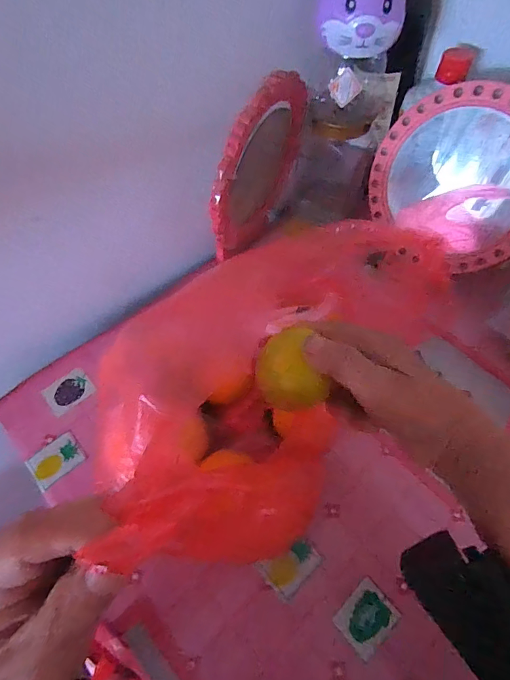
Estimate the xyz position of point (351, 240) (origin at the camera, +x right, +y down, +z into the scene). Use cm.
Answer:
(11.5, -11.9, 47.3)

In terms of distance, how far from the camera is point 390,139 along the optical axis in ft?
1.40

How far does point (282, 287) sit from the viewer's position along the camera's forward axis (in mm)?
505

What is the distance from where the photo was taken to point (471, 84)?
1.203 ft

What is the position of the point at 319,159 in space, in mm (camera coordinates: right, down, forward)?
(83, -231, 509)

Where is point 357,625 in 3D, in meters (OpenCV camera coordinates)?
(0.078, 0.218, 0.304)

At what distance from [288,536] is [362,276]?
30.5 centimetres

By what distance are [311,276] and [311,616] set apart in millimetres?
350

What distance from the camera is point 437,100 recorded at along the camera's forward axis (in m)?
0.39

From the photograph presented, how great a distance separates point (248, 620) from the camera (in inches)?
12.04

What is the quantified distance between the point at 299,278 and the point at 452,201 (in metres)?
0.26

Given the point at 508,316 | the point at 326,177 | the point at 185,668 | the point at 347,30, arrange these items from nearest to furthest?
the point at 185,668 < the point at 347,30 < the point at 508,316 < the point at 326,177

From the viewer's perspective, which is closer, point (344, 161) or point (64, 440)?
point (64, 440)

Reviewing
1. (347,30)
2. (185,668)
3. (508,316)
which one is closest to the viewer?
(185,668)

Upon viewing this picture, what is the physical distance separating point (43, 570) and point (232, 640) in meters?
0.21

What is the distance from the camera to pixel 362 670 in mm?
290

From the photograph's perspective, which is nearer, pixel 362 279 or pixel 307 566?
pixel 307 566

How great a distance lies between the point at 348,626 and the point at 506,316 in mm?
318

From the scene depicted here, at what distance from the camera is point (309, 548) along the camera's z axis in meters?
0.33

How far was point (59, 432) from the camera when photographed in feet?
1.28

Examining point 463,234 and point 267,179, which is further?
point 463,234

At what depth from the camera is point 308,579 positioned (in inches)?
12.56

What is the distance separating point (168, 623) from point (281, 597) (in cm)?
8.9
